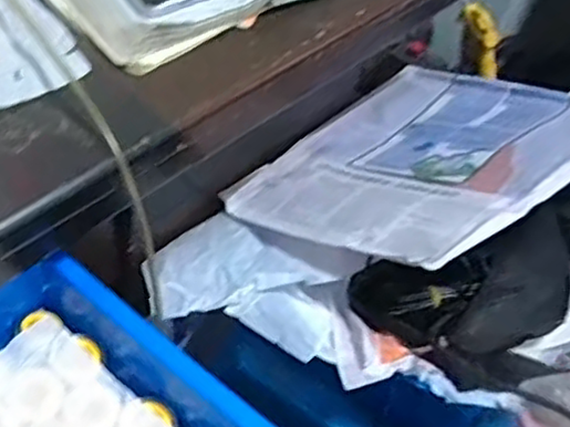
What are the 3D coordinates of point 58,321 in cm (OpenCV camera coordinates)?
(-17.4, 8.3, 51.3)

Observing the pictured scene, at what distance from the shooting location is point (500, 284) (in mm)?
663

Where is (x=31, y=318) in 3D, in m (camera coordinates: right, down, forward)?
(-0.200, 0.083, 0.523)

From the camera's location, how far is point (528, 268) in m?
0.703

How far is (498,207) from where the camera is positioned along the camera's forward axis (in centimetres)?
63.9

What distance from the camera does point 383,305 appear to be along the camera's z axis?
0.662m

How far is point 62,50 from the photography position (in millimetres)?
527

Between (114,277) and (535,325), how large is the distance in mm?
364

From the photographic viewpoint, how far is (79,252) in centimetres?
65.8

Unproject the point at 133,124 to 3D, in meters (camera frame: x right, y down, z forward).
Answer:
(-0.116, -0.067, 0.522)

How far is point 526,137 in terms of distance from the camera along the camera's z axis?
75.3 cm

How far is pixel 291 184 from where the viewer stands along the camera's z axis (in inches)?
29.78

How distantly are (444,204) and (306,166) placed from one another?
0.567 feet

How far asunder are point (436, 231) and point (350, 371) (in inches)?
5.31

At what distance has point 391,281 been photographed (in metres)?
0.668
